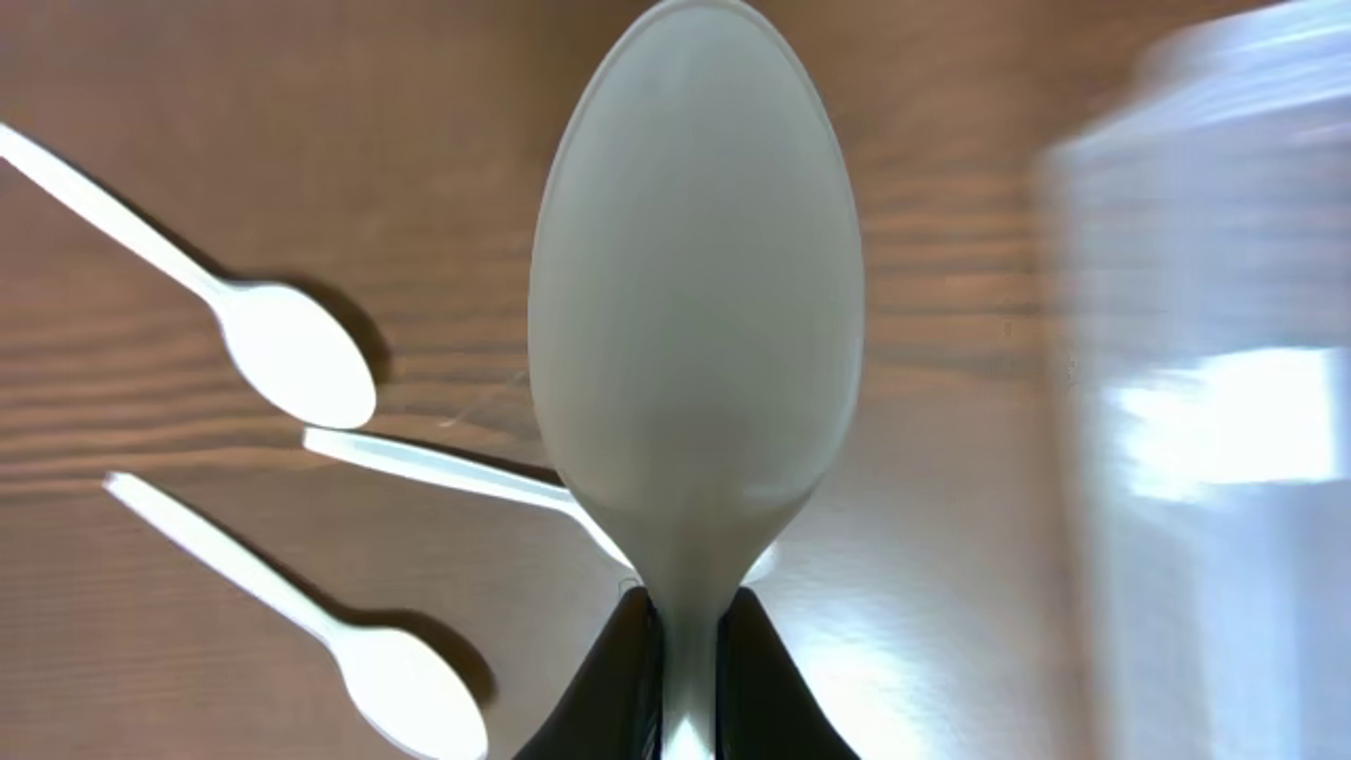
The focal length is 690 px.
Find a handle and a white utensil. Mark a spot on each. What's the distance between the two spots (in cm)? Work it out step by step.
Handle: at (176, 520), depth ≈ 25.2 cm
White utensil: at (410, 695), depth ≈ 25.0 cm
Difference in the image plane ≈ 10.9 cm
Depth difference = 25.2 − 25.0 = 0.2 cm
Distance = √(difference in the image plane² + depth difference²) = √(10.9² + 0.2²) = 10.9 cm
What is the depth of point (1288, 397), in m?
0.233
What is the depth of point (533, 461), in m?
0.244
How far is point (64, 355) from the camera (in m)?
0.244
